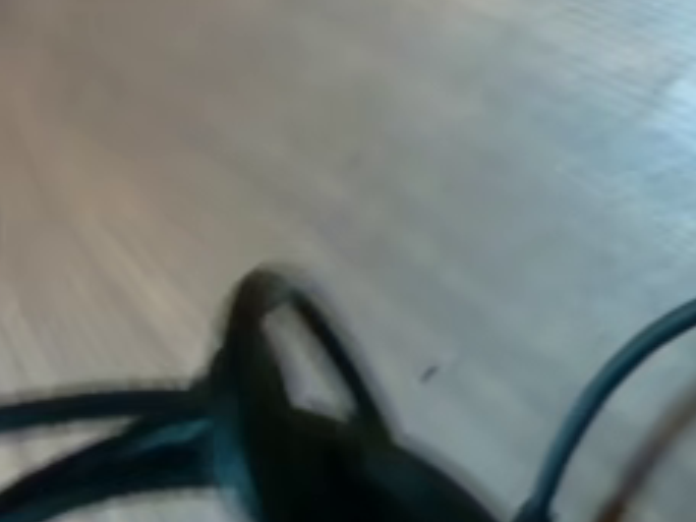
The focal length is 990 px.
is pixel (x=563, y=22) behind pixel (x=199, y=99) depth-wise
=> No.
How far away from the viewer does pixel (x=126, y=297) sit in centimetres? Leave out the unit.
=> 41.4
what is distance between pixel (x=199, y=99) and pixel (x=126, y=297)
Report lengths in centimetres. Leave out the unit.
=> 8.3
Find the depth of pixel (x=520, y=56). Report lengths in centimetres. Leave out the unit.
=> 28.3
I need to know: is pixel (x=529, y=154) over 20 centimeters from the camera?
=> Yes.
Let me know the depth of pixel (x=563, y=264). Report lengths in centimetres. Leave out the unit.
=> 25.4
